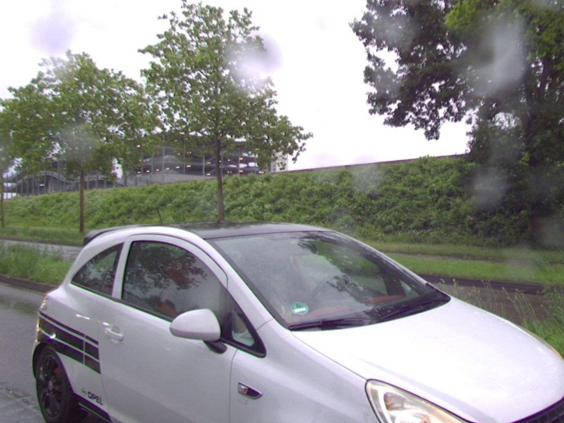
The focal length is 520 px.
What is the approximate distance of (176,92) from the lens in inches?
966

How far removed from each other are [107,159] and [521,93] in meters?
24.0

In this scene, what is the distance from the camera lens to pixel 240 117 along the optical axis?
22.3 m

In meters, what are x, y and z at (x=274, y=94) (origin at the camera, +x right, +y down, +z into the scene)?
(-0.27, -4.63, 21.34)

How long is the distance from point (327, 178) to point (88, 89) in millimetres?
17864

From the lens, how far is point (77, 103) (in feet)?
106

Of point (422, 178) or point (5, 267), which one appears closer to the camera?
point (5, 267)

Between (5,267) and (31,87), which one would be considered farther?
(31,87)

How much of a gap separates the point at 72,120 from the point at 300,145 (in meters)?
16.0

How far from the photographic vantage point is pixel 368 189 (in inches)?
1447

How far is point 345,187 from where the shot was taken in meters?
38.3

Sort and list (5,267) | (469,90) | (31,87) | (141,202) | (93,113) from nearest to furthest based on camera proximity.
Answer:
(5,267)
(469,90)
(93,113)
(31,87)
(141,202)

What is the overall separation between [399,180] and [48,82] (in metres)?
23.9

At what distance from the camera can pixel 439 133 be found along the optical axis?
2277cm

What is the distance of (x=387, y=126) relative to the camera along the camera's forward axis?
24.6 meters

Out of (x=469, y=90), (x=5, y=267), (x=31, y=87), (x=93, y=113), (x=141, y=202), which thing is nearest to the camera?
(x=5, y=267)

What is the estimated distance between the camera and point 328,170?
156ft

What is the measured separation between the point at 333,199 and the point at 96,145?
16.1m

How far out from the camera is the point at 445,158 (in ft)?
115

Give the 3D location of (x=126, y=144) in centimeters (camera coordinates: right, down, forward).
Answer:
(-969, -413, 3465)

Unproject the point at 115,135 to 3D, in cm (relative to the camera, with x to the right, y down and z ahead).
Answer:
(-1010, -459, 3383)

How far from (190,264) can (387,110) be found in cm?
2088
